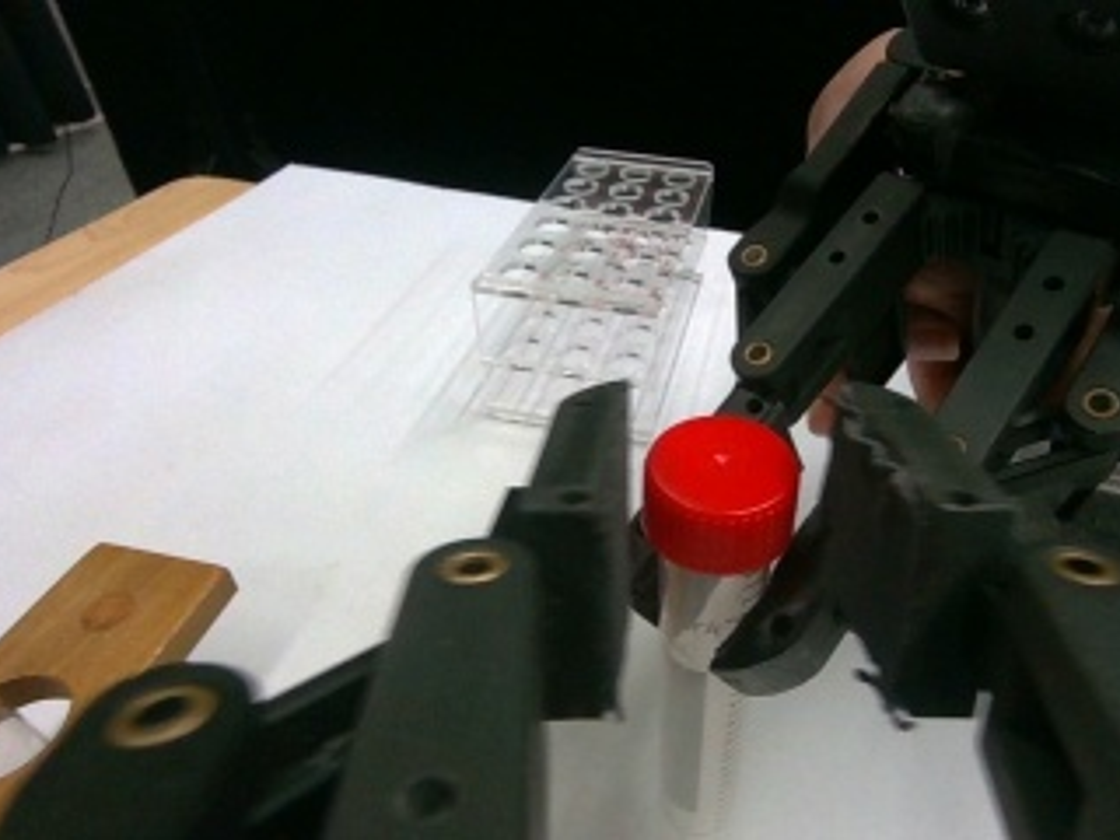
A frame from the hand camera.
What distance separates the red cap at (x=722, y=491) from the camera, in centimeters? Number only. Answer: 10.1
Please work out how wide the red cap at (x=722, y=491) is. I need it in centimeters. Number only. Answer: 2.0
